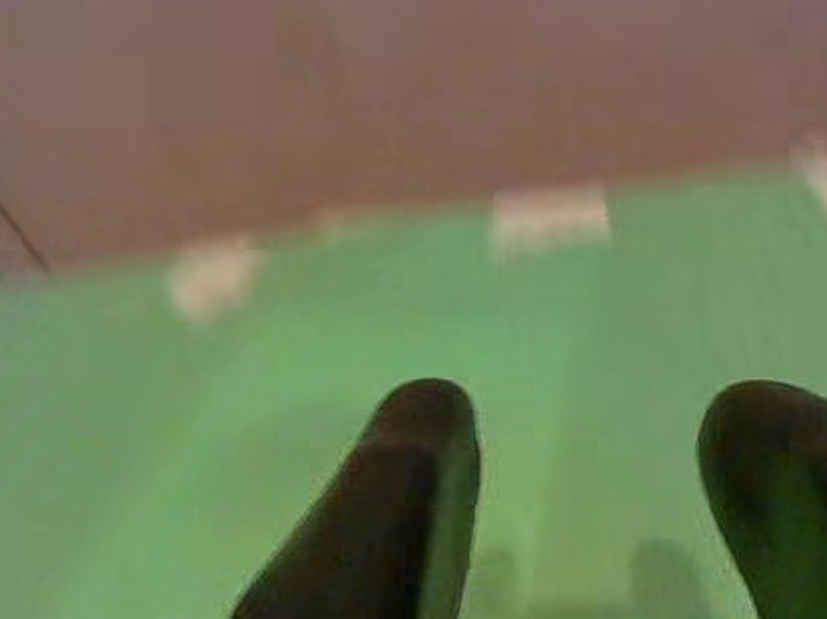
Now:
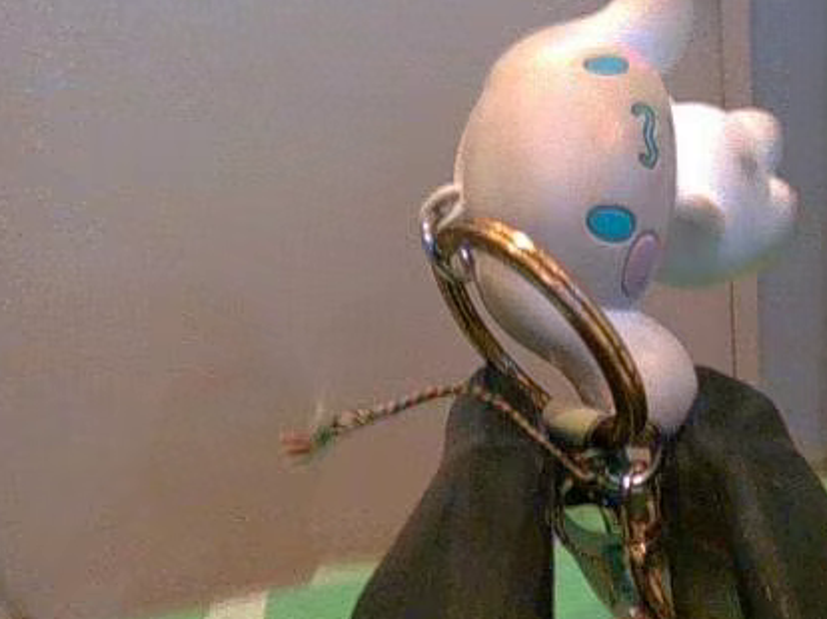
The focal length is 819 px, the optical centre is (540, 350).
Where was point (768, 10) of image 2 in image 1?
out of view
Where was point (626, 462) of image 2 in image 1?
moved
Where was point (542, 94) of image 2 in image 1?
moved
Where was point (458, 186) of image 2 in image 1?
moved
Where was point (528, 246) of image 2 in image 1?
moved
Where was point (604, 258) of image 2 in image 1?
moved
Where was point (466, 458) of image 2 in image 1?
on the gripper
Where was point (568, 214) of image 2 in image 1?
out of view
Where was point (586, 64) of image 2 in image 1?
moved
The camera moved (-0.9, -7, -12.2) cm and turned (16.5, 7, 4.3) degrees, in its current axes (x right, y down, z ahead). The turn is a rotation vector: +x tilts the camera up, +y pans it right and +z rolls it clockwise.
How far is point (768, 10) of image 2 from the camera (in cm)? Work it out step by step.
Same point in image 1: out of view, so can't triangulate
Depth by eye ≈ 84.4 cm
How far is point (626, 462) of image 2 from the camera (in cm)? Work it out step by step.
Same point in image 1: it moved, so can't triangulate
Depth by eye ≈ 8.5 cm
